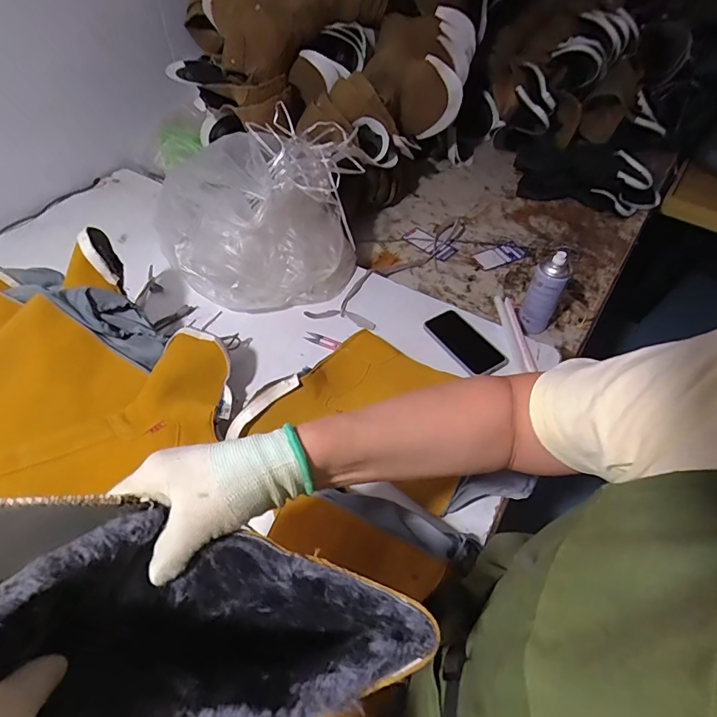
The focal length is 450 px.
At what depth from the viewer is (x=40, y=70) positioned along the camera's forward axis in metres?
1.059

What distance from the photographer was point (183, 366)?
2.227ft

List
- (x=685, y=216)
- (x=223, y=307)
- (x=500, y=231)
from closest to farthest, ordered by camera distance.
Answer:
(x=223, y=307)
(x=500, y=231)
(x=685, y=216)

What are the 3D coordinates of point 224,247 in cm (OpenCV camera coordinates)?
(-22.6, -18.8, 75.2)

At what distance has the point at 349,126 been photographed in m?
1.022

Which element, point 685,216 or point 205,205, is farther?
point 685,216

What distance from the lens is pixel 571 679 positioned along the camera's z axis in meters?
0.207

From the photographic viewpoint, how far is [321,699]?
0.234 m

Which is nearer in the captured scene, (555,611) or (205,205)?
(555,611)

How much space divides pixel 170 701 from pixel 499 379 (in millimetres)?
301

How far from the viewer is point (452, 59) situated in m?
1.132

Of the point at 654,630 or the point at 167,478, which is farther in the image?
the point at 167,478

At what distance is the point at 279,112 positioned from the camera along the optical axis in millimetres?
810

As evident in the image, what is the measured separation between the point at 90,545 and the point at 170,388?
1.488ft

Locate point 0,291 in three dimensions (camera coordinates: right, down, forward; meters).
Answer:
(-0.572, -0.107, 0.712)

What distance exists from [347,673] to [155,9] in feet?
4.850

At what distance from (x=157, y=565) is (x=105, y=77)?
1333 millimetres

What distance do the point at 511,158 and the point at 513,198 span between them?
0.609ft

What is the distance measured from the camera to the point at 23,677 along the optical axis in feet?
0.709

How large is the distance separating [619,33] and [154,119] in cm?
134.7

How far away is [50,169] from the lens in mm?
1136

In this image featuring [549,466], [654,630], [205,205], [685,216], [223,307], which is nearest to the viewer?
[654,630]

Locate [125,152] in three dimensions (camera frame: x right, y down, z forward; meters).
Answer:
(-0.646, -0.570, 1.235)
